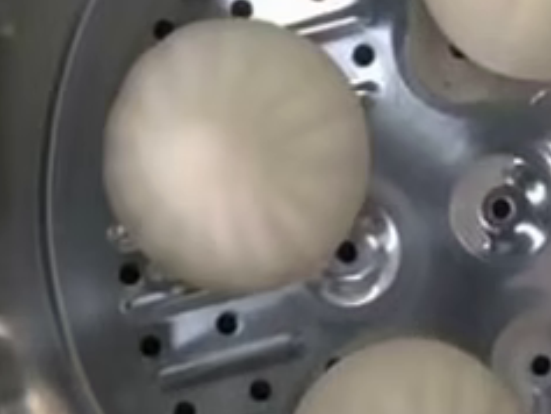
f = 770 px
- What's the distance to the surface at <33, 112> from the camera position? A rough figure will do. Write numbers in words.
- Twenty-three centimetres.
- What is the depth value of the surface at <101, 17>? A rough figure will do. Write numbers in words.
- Twenty-five centimetres.
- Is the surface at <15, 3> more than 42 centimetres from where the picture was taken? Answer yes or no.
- No.
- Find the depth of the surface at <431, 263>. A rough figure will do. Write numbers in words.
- Twenty-four centimetres.
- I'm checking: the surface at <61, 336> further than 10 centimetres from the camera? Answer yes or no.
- Yes.
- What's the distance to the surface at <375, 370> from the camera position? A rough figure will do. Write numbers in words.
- Twenty-three centimetres.
